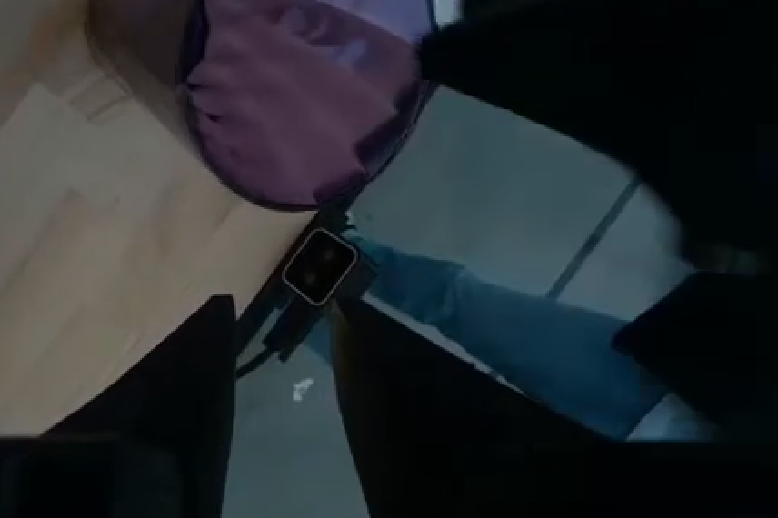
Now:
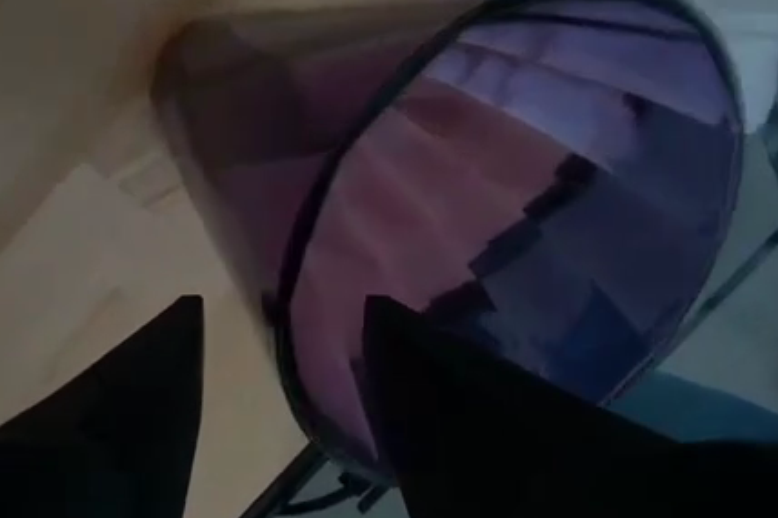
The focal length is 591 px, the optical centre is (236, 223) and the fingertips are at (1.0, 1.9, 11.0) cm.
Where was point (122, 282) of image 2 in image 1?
[78, 184]
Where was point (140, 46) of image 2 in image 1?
out of view
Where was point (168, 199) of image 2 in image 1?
[109, 111]
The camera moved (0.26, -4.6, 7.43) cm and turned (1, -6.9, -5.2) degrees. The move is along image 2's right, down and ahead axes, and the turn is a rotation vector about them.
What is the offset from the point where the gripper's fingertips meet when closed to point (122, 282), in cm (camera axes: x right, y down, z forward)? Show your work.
In image 1: (78, 184)
Lens distortion: small
With the camera's turn undone = (78, 184) rotated by (-1, 6.9, 5.2) degrees = (156, 185)
Shift in y = 185 - 282 = -97 px
Pixels from centre = 185 - 223 = -38 px
Depth = (focal length × move down - pixels from centre × move ahead) / shift = (591 × (-4.6) - (-38) × 7.43) / (-97) = (-2718.6 - (-282.34)) / (-97) = -2436.26 / (-97) = 25.1 cm
Right of the camera = (x - centre x) × depth / focal length = (122 - 236) × 25.1 / 591 = -4.8 cm
Down from the camera = (y - centre y) × depth / focal length = (282 - 223) × 25.1 / 591 = 2.5 cm
From the fingertips = (right, down, depth) - fingertips = (-4.8, 2.5, 25.1) - (1.0, 1.9, 11.0) = (-5.8, 0.6, 14.1) cm
Would the fingertips close on that exact spot? no
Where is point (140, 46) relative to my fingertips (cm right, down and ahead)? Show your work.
In image 1: out of view, so can't triangulate
Depth by eye ≈ 21.5 cm
Right of the camera = (x - centre x) × depth / focal length = (140 - 236) × 21.5 / 591 = -3.5 cm
Down from the camera = (y - centre y) × depth / focal length = (46 - 223) × 21.5 / 591 = -6.4 cm
From the fingertips = (right, down, depth) - fingertips = (-3.5, -6.4, 21.5) - (1.0, 1.9, 11.0) = (-4.5, -8.3, 10.5) cm
Would the fingertips close on that exact spot? no
